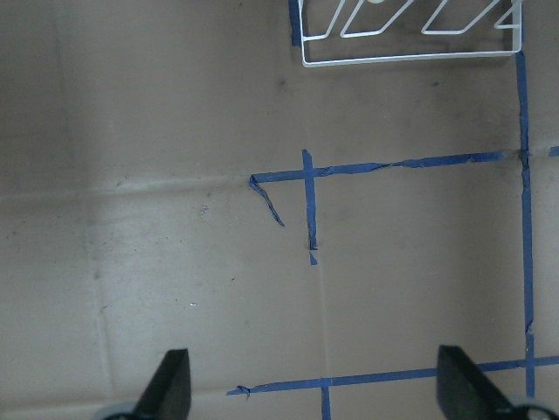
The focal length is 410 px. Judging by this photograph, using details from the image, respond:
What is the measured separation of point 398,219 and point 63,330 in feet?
1.309

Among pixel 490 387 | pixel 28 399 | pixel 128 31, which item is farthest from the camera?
pixel 28 399

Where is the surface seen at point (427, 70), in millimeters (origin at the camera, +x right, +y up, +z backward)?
(157, 150, -437)

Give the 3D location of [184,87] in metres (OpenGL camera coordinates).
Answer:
(-0.104, 0.131, -0.436)

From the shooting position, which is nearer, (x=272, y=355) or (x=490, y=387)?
(x=490, y=387)

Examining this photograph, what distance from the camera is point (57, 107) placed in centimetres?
43.5

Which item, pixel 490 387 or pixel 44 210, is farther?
pixel 44 210

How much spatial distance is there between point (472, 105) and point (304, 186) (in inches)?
8.01

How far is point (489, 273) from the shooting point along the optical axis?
0.460 meters

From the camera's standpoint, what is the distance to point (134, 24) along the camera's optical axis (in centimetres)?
42.9

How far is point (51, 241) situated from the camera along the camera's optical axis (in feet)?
1.475

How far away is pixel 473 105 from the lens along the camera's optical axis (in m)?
0.442

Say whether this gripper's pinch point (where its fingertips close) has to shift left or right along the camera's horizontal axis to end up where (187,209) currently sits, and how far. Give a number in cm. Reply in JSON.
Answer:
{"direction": "left", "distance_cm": 11.6}

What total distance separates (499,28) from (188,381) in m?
0.469

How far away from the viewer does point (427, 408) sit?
0.475 m

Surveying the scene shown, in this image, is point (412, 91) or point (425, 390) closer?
point (412, 91)

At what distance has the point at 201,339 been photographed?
1.521ft

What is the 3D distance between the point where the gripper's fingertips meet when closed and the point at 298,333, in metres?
0.315

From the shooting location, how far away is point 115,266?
1.488ft

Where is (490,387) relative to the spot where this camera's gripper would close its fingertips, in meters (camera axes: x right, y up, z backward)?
(0.048, 0.007, 0.045)

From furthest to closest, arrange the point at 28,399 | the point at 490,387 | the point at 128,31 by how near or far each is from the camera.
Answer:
1. the point at 28,399
2. the point at 128,31
3. the point at 490,387

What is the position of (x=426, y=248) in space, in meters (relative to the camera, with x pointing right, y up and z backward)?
(0.163, -0.043, -0.456)

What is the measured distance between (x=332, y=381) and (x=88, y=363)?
0.921 ft

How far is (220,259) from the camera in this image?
45.4cm

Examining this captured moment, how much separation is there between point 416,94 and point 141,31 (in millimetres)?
300

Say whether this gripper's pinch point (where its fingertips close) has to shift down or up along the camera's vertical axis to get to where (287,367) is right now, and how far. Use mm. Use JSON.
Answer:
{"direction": "down", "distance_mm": 123}

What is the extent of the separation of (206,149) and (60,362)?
29.7 centimetres
